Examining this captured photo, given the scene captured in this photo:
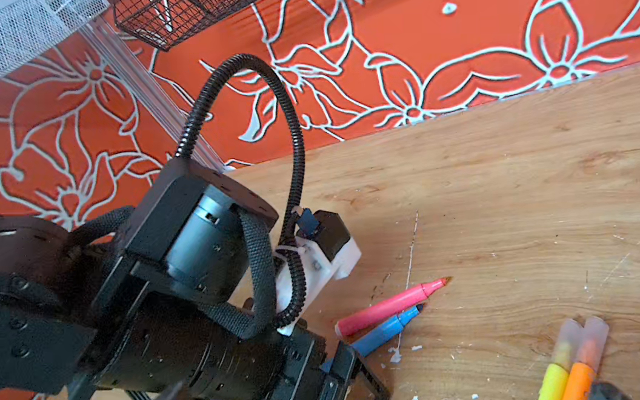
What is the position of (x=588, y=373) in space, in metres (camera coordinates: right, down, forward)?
(0.183, 0.111, 0.257)

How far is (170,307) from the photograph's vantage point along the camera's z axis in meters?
0.249

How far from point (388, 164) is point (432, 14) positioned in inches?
8.29

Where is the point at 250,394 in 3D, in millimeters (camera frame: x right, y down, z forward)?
(-43, 120, 292)

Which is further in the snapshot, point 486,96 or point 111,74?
point 111,74

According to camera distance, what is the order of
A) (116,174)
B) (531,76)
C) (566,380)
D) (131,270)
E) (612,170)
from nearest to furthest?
(131,270)
(566,380)
(612,170)
(531,76)
(116,174)

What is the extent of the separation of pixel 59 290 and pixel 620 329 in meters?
0.346

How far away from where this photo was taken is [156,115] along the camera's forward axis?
906mm

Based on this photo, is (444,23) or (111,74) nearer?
(444,23)

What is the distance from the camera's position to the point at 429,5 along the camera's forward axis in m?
0.535

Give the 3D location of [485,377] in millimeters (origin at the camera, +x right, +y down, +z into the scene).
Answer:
(130, 130, 309)

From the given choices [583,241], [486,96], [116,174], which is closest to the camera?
[583,241]

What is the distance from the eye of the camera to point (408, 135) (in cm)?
61.9

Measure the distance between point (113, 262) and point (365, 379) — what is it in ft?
0.642

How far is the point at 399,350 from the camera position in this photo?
0.373 meters

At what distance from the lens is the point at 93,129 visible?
32.35 inches

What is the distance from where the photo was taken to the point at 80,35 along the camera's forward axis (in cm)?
81.9

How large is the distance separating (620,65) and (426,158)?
0.924 feet

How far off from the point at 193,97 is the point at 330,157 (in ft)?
1.095

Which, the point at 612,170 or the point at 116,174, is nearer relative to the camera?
the point at 612,170

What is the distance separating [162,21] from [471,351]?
71.2cm

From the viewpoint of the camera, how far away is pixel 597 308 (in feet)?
0.944

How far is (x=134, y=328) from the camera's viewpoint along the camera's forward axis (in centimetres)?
23.7
